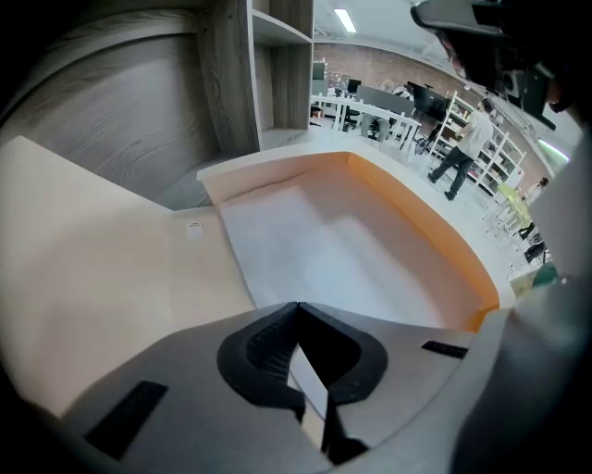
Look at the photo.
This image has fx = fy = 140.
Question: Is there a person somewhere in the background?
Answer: Yes, there is.

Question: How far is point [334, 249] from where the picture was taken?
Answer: 0.132 m

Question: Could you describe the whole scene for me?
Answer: A grey gripper with black fingers points toward a shallow container with a pale bottom and an orange-looking inner side. Grey wood-grain shelving stands at the upper left, and a pale panel is below it. In the background is a bright room with white desks, monitors, white shelves and a person in a light top and dark trousers.

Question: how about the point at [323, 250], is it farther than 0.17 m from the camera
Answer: no

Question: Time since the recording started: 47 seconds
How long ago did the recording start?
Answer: 47 seconds ago

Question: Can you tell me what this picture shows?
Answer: A wide, fisheye view over a gripper shows an open, shallow tray-like container with a pale bottom, with a grey wood-grain shelf unit and a busy workspace behind it.

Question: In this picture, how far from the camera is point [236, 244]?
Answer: 0.129 m

